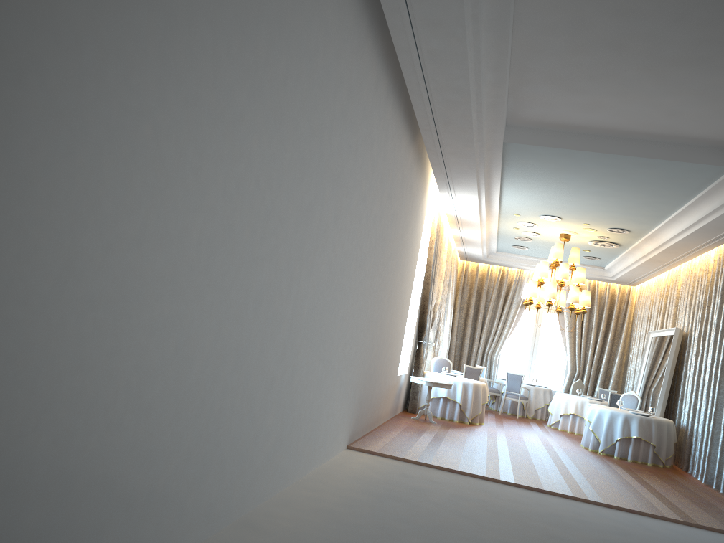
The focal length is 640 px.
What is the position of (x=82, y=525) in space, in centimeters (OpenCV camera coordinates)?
(-116, 105, 264)

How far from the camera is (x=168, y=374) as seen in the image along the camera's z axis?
10.4ft

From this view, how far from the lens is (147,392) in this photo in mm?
2981

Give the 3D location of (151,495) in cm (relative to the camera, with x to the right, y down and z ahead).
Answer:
(-105, 112, 318)

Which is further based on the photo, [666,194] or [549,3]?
[666,194]

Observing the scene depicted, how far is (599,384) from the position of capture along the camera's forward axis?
58.2 ft

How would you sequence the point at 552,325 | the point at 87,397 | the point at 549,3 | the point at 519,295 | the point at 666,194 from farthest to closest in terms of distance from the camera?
1. the point at 552,325
2. the point at 519,295
3. the point at 666,194
4. the point at 549,3
5. the point at 87,397

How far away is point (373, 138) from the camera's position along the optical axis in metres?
6.63

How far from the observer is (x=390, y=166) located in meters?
7.74

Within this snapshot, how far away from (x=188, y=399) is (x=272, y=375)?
51.4 inches

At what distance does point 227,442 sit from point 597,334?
16.1 metres

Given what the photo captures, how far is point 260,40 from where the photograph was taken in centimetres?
359

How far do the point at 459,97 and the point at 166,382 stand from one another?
4.84 meters

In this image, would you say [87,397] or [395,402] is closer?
[87,397]

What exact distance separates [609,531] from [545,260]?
477 inches

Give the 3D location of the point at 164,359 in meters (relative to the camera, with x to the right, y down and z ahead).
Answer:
(-0.96, 0.43, 3.09)

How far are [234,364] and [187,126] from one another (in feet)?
5.27

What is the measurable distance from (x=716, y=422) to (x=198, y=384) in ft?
31.9

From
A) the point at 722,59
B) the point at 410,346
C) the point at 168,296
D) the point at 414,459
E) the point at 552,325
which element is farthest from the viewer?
the point at 552,325

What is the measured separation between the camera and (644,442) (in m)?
11.5

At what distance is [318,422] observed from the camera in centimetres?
627

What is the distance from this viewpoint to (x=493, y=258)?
1808cm
